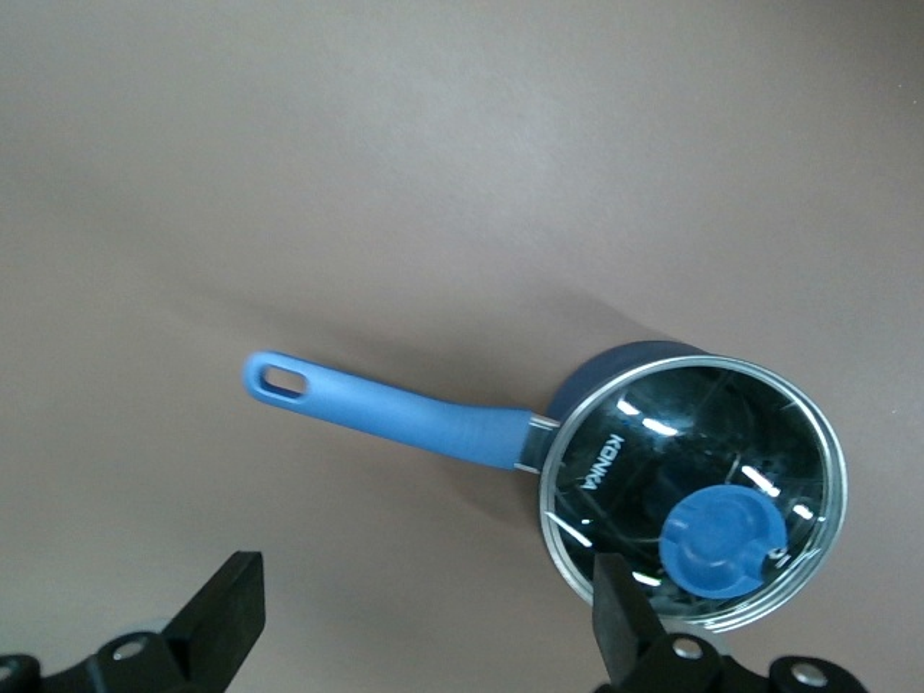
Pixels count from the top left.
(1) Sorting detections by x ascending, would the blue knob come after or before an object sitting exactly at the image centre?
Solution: after
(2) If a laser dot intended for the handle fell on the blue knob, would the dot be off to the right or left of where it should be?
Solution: right
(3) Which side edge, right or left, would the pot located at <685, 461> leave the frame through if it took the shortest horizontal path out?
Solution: right
